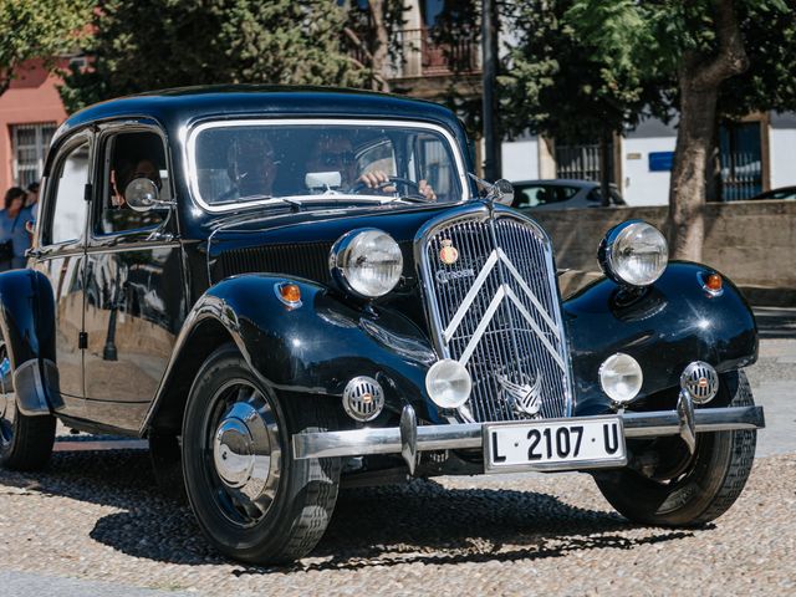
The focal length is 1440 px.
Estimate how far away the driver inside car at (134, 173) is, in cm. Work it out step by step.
Endpoints: (111, 190), (159, 175)
Actual size ≈ 24.3 cm
Apparent size = sqrt((159 - 111)^2 + (190 - 175)^2) = 50 px
Distance from the camera = focal length * actual size / apparent size = 1440 * 24.3 / 50 = 699.8 cm
